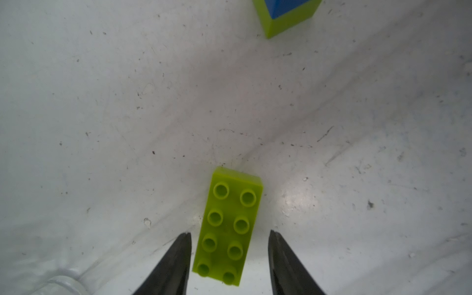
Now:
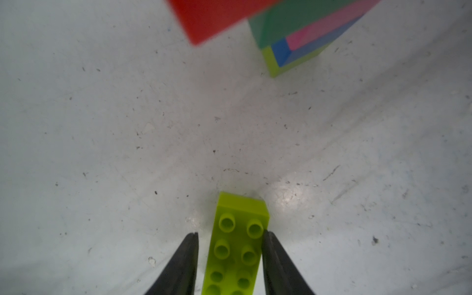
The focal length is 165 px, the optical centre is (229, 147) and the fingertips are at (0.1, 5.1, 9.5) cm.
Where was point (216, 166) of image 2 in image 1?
[212, 127]
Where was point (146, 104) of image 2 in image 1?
[147, 65]
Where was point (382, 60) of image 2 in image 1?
[374, 21]
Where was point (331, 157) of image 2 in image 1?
[325, 118]
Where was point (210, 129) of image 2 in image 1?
[207, 90]
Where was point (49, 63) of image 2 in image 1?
[60, 27]
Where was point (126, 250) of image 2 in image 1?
[123, 211]
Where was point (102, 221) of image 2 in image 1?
[101, 180]
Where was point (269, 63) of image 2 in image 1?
[264, 25]
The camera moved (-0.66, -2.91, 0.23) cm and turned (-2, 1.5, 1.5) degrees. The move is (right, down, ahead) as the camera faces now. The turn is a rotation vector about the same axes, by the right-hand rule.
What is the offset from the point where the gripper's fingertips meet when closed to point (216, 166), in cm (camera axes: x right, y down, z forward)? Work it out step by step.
In image 1: (212, 127)
Lens distortion: small
Without the rotation = (212, 127) rotated by (2, -1.5, -1.5) degrees = (207, 122)
Shift in y = 122 - 166 = -44 px
Pixels from centre = 122 - 147 = -25 px
Depth = (focal length × move down - pixels from centre × move ahead) / shift = (165 × (-2.91) - (-25) × 0.23) / (-44) = (-480.15 - (-5.75)) / (-44) = -474.4 / (-44) = 10.8 cm
Right of the camera = (x - centre x) × depth / focal length = (216 - 229) × 10.8 / 165 = -0.9 cm
Down from the camera = (y - centre y) × depth / focal length = (166 - 147) × 10.8 / 165 = 1.2 cm
Offset = (right, down, depth) - fingertips = (-0.9, 1.2, 10.8) - (0.1, 5.1, 9.5) = (-1.0, -3.9, 1.3) cm
Is that point where the fingertips would close? no
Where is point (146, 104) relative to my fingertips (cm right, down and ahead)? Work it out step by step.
In image 1: (147, 65)
Lens distortion: small
Without the rotation = (147, 65) rotated by (2, -1.5, -1.5) degrees = (138, 59)
Shift in y = 59 - 104 = -45 px
Pixels from centre = 59 - 147 = -88 px
Depth = (focal length × move down - pixels from centre × move ahead) / shift = (165 × (-2.91) - (-88) × 0.23) / (-45) = (-480.15 - (-20.24)) / (-45) = -459.91 / (-45) = 10.2 cm
Right of the camera ≈ -5.1 cm
Down from the camera ≈ -2.5 cm
Offset = (right, down, depth) - fingertips = (-5.1, -2.5, 10.2) - (0.1, 5.1, 9.5) = (-5.2, -7.6, 0.7) cm
Is that point where the fingertips would close? no
